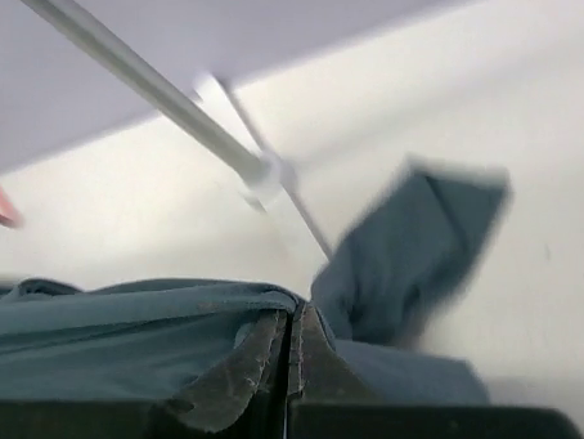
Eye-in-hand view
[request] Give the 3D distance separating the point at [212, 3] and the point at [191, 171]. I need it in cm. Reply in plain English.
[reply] The distance separating the point at [212, 3] and the point at [191, 171] is roughly 19.1 cm.
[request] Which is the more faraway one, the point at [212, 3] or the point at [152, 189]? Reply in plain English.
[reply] Between the point at [212, 3] and the point at [152, 189], the object deeper in the scene is the point at [152, 189].
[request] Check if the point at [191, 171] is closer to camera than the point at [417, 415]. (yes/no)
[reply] No.
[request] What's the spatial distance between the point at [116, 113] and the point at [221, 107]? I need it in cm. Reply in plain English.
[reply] The estimated distance from the point at [221, 107] to the point at [116, 113] is 16.9 cm.
